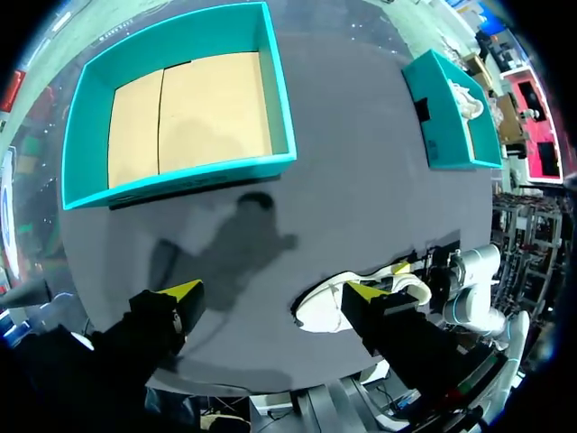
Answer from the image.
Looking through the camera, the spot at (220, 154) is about 12 inches away.
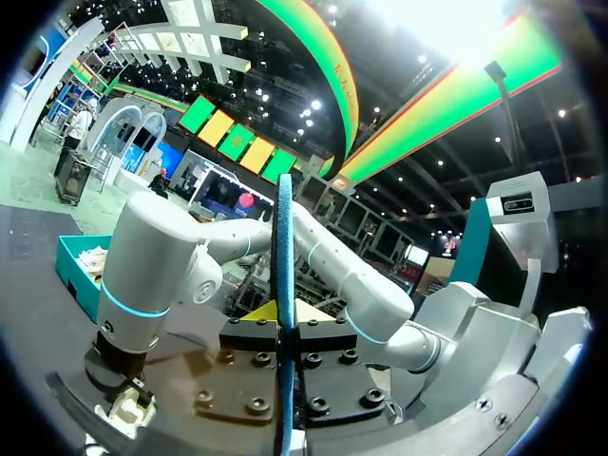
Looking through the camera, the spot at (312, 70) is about 142 inches away.
